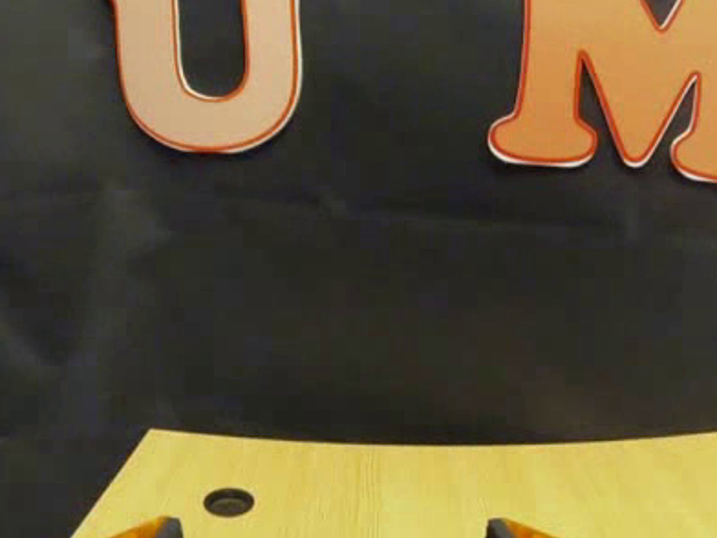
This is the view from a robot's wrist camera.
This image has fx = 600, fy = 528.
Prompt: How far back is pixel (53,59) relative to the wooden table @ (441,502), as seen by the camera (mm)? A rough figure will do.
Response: Approx. 162 millimeters.

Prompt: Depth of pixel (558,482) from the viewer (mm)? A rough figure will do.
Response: Approx. 593 millimeters.

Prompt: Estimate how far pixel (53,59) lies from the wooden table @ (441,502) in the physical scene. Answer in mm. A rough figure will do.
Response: Approx. 839 millimeters.

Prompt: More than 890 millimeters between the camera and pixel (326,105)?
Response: No.

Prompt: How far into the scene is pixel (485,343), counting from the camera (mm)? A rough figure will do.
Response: Approx. 675 millimeters.

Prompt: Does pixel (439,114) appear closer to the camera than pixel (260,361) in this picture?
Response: Yes.

